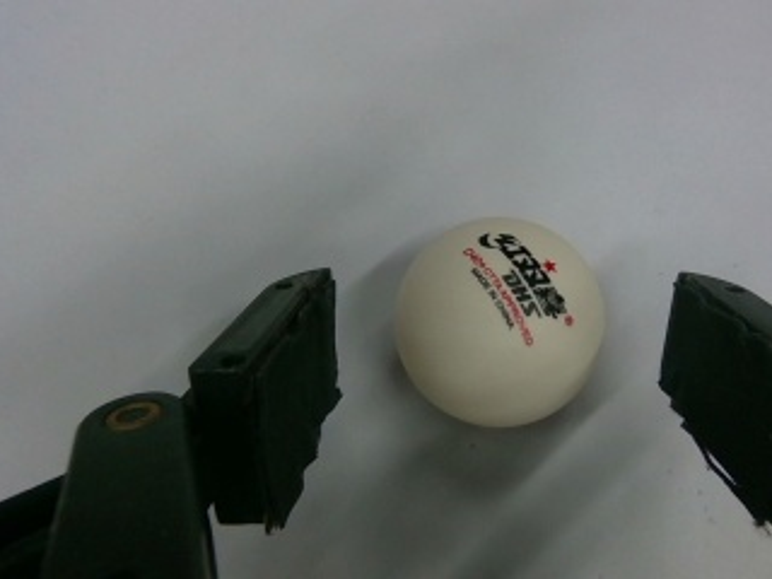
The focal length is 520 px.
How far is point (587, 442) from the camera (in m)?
0.116
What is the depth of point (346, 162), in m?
0.127
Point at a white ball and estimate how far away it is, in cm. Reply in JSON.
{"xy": [500, 317], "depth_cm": 8.3}
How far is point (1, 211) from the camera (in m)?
0.120
